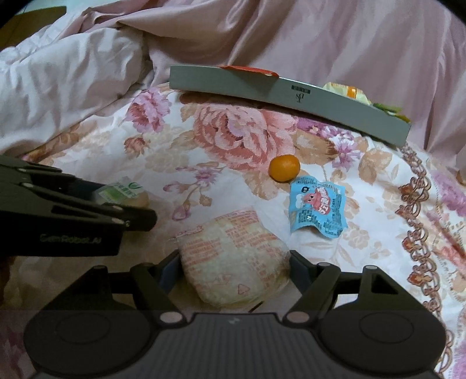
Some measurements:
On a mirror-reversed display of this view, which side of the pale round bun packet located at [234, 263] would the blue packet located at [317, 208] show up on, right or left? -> left
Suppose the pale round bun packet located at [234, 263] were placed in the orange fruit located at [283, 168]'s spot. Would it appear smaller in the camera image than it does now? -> yes
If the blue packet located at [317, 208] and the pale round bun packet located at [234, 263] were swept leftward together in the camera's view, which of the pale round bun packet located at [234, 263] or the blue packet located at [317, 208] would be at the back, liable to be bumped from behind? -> the blue packet
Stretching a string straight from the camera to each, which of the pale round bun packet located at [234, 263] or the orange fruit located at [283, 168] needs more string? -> the orange fruit
